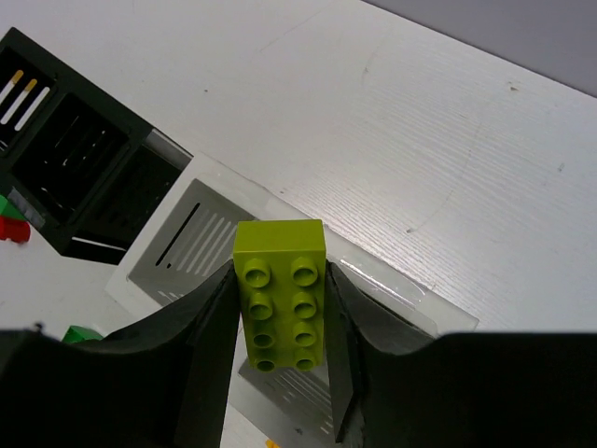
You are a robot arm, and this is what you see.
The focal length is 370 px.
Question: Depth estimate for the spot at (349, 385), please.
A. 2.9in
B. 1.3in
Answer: A. 2.9in

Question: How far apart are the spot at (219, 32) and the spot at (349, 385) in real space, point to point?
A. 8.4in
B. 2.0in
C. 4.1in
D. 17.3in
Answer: D. 17.3in

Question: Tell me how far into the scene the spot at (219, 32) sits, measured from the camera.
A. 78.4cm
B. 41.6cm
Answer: B. 41.6cm

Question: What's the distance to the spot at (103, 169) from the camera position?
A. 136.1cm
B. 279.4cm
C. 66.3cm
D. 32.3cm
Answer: D. 32.3cm

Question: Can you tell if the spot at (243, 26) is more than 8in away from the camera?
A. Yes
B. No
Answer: A. Yes

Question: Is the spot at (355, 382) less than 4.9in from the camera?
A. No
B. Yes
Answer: B. Yes

